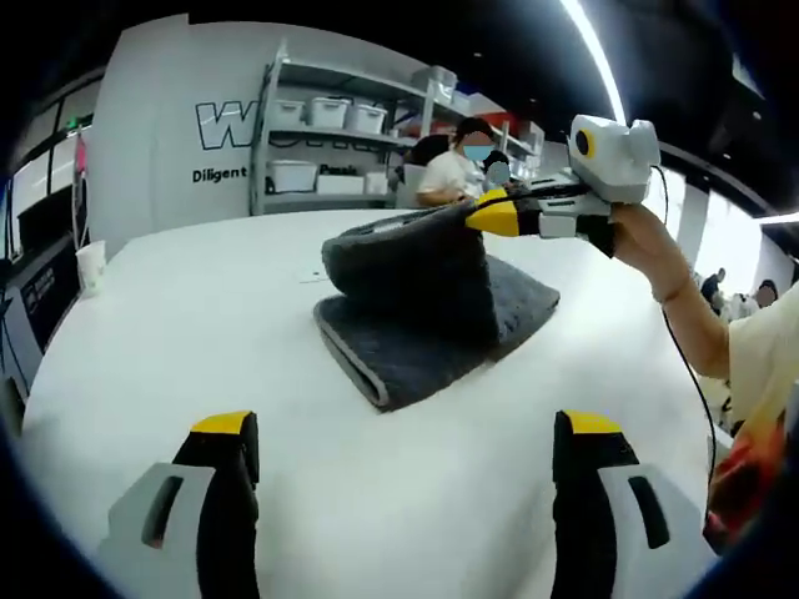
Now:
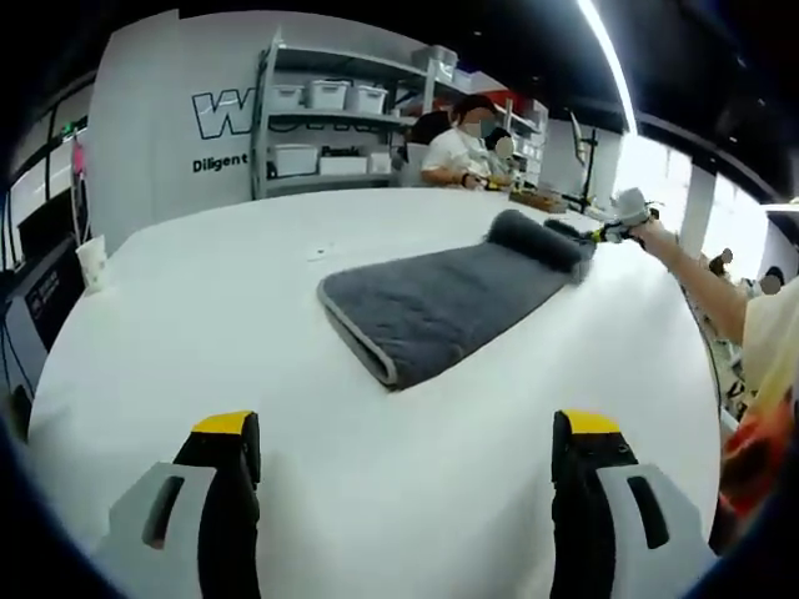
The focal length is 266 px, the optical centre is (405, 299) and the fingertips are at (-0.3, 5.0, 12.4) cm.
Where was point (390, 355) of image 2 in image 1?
[383, 379]
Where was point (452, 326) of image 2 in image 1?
[442, 350]
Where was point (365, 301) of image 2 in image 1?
[359, 325]
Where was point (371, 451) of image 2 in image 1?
[363, 469]
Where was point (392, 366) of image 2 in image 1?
[384, 389]
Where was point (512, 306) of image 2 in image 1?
[504, 330]
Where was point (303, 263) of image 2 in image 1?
[298, 284]
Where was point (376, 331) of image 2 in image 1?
[369, 355]
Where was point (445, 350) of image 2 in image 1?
[435, 373]
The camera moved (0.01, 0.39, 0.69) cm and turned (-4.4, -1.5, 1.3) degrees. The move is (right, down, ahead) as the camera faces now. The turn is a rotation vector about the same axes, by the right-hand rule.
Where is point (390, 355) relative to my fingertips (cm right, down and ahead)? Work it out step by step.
Same point in image 1: (383, 379)
Lens distortion: small
With the camera's turn undone = (383, 379) rotated by (4.4, 1.5, -1.3) degrees = (392, 357)
Disparity in x = 392 − 390 = 2 px, too small to triangulate
Depth by eye ≈ 18.3 cm
Right of the camera = (x − centre x) × depth ÷ focal length = (390 − 405) × 18.3 ÷ 266 = -1.0 cm
Down from the camera = (y − centre y) × depth ÷ focal length = (355 − 299) × 18.3 ÷ 266 = 3.9 cm
From the fingertips = (right, down, depth) − fingertips = (-1.0, 3.9, 18.3) − (-0.3, 5.0, 12.4) = (-0.7, -1.1, 5.9) cm
Is that point where the fingertips would close? no
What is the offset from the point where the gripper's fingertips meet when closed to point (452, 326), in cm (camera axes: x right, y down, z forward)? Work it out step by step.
Same point in image 1: (442, 350)
Lens distortion: small
With the camera's turn undone = (442, 350) rotated by (4.4, 1.5, -1.3) degrees = (450, 328)
Disparity in x = 450 − 452 = -2 px, too small to triangulate
Depth by eye ≈ 22.6 cm
Right of the camera = (x − centre x) × depth ÷ focal length = (452 − 405) × 22.6 ÷ 266 = 4.0 cm
Down from the camera = (y − centre y) × depth ÷ focal length = (326 − 299) × 22.6 ÷ 266 = 2.3 cm
From the fingertips = (right, down, depth) − fingertips = (4.0, 2.3, 22.6) − (-0.3, 5.0, 12.4) = (4.3, -2.7, 10.2) cm
Is that point where the fingertips would close? no
